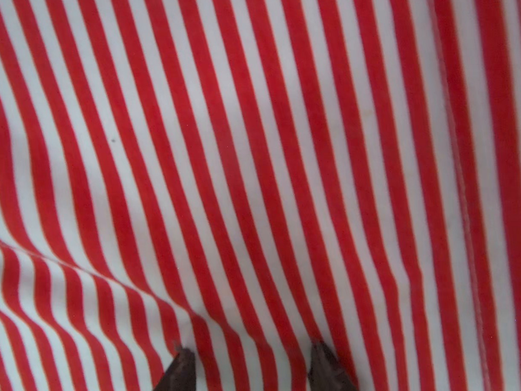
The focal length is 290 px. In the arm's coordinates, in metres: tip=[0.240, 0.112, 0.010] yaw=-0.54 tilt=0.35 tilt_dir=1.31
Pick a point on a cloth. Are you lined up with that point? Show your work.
Cloth: pixel (218, 154)
Spot straight below the gripper: (249, 360)
Gap right in the picture ≈ -0.009 m
Gap up in the picture ≈ 0.064 m
Picture right, in the arm's axes = (cos(yaw), sin(yaw)) = (cos(-0.54), sin(-0.54)) = (0.858, -0.514)
Picture up, in the arm's axes = (-sin(yaw), cos(yaw)) = (0.514, 0.858)
Move = gap right × picture right + gap up × picture up = -0.009 × (0.858, -0.514) + 0.064 × (0.514, 0.858) = (0.025, 0.060) m
New position = tip + move = (0.240, 0.112) + (0.025, 0.060) = (0.265, 0.172) m
Distance to move = √(0.025² + 0.060²) = 0.065 m
Lined up (within 0.02 m)? 0.065 ≥ 0.02, so no
